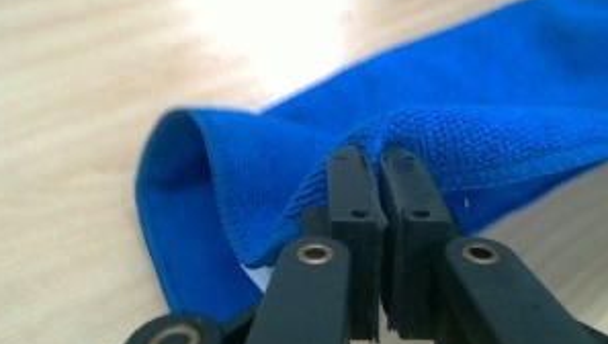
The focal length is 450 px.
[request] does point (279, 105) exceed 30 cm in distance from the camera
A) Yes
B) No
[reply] B)
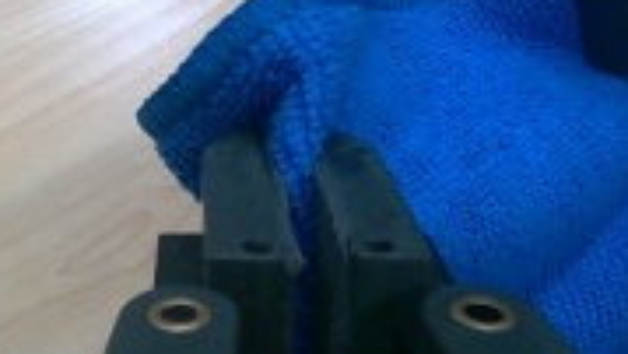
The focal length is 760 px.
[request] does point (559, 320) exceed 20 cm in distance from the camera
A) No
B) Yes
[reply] A)
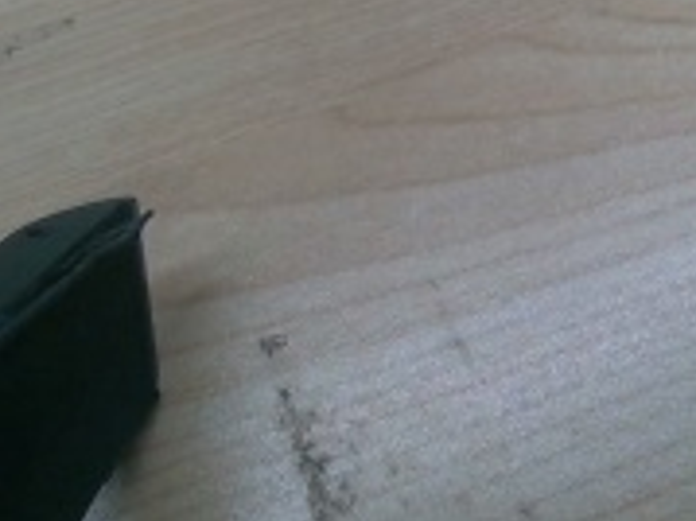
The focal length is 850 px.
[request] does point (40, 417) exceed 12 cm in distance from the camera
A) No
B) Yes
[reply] A)
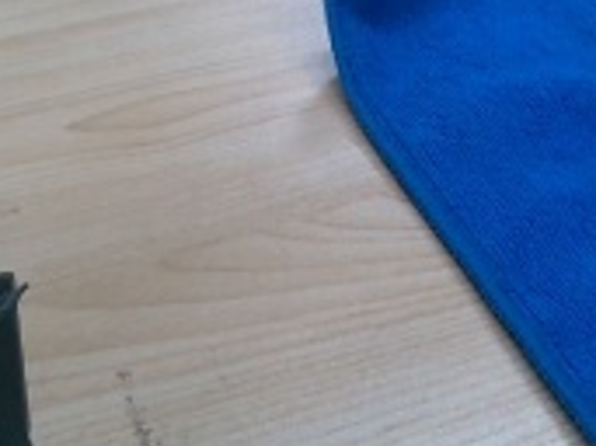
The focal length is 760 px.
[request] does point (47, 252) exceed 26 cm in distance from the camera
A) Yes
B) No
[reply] B)
